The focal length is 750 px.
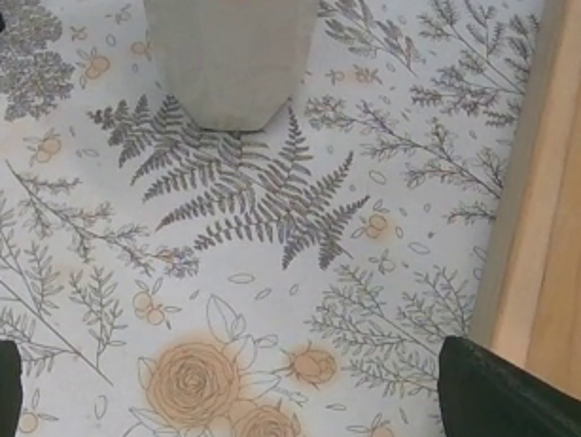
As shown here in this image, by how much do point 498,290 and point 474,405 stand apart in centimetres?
19.7

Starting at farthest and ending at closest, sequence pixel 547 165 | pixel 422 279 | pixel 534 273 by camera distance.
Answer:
pixel 422 279, pixel 547 165, pixel 534 273

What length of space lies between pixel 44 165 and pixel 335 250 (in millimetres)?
160

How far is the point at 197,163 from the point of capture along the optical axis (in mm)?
394

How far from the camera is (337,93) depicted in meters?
0.422

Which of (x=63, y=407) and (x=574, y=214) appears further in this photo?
(x=574, y=214)

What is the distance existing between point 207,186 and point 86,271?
77mm

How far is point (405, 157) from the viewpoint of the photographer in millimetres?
404

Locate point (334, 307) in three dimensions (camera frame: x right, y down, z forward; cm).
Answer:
(2.1, 4.3, 36.0)

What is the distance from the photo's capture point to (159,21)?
0.334 m

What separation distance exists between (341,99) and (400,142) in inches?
1.63

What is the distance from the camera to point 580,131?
41.2 centimetres

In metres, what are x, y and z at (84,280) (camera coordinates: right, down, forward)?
(-0.101, 0.031, 0.358)

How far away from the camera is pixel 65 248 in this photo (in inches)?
14.40

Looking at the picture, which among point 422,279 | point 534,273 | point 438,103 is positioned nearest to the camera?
point 534,273

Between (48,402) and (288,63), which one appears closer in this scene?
(48,402)

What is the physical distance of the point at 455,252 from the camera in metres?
0.379

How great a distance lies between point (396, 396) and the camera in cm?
34.1

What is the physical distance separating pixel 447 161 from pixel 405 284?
7.7 cm

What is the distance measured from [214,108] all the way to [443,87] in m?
0.135

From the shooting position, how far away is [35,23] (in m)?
0.434

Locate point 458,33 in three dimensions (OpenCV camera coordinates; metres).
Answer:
(0.097, -0.108, 0.449)

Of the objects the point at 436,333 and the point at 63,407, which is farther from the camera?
the point at 436,333
